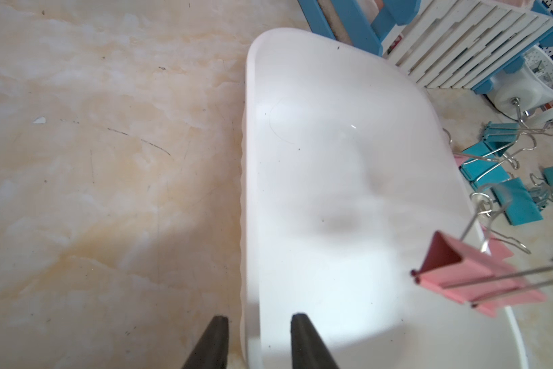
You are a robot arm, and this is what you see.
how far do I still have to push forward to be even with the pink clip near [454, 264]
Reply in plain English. Along the gripper's pointing direction, the pink clip near [454, 264] lies ahead of the fingertips by 1.7 centimetres.
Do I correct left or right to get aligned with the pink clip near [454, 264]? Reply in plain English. Measured against the claw, the pink clip near [454, 264] lies right.
